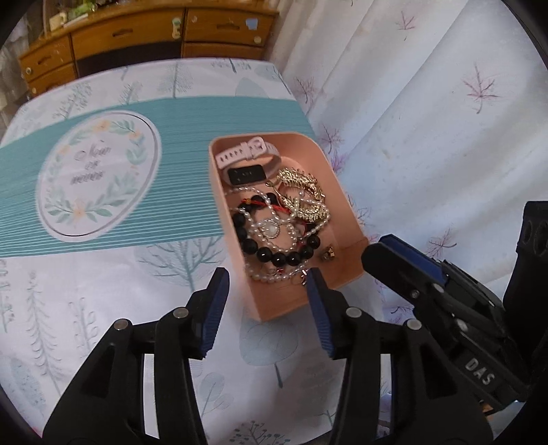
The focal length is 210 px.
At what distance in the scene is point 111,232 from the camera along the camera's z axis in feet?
0.579

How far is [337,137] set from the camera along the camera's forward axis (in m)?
0.518

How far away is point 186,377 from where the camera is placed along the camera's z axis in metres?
0.046

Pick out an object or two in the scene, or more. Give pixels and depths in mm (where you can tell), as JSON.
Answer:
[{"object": "small gold earring", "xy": [328, 254], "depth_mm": 222}, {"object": "black bead bracelet", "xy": [264, 255]}, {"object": "pink smartwatch", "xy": [245, 175], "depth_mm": 238}, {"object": "round leaf emblem", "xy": [99, 175], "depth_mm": 194}, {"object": "pink tray", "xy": [337, 192], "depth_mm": 228}, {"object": "pearl necklace", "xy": [267, 277]}]

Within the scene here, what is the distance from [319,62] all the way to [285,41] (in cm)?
22.2

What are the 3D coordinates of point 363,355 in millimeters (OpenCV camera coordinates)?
(31, 45, 52)

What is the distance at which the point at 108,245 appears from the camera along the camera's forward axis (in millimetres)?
170

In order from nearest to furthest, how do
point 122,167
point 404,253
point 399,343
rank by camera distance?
1. point 399,343
2. point 404,253
3. point 122,167

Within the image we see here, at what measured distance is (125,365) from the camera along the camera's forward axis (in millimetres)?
44

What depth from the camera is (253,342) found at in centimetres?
17.8

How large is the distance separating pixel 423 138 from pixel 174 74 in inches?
17.26

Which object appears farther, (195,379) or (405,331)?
(195,379)

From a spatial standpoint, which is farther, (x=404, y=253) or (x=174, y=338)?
(x=404, y=253)

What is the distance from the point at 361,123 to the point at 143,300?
0.512 meters

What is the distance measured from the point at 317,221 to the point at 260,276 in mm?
85

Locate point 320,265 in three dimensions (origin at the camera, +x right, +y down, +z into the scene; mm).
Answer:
(58, 55, 225)

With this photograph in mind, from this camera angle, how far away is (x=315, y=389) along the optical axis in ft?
0.555

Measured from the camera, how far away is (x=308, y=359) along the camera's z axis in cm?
18.2
